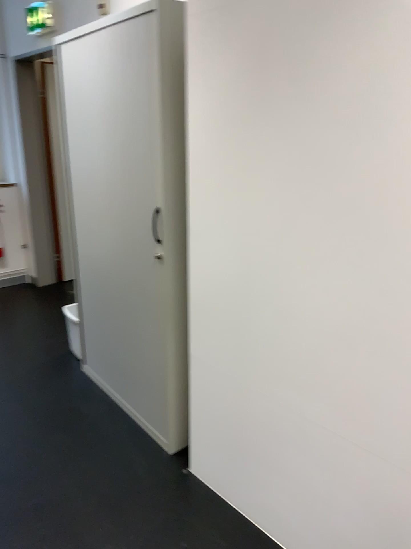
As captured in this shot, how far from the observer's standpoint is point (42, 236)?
424cm

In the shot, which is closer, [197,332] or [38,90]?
[197,332]

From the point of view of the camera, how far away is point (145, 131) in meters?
1.80

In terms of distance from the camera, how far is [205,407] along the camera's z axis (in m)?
1.85

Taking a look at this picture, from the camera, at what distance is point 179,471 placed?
2.02m

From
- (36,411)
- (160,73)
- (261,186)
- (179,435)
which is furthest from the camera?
(36,411)

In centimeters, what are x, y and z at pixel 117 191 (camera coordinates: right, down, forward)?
(-39, -34, 202)

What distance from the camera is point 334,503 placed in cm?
143

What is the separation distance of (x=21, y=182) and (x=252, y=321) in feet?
10.8

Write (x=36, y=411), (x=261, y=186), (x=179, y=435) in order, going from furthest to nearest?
(x=36, y=411) → (x=179, y=435) → (x=261, y=186)

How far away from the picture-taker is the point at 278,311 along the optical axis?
4.78ft

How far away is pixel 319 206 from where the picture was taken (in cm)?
127

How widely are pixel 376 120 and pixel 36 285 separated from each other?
387 cm

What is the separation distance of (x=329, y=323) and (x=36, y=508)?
1404 millimetres

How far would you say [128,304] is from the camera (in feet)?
7.06

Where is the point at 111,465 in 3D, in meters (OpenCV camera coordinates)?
(-0.42, 0.89, 2.06)

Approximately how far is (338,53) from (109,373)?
1952 mm

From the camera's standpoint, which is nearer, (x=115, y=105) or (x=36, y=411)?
(x=115, y=105)

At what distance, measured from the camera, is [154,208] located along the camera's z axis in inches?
73.0

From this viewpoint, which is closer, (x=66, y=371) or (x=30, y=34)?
(x=66, y=371)

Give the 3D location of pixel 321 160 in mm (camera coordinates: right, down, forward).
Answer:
(317, -292, 1237)

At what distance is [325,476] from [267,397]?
30 centimetres

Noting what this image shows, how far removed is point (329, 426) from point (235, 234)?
26.6 inches
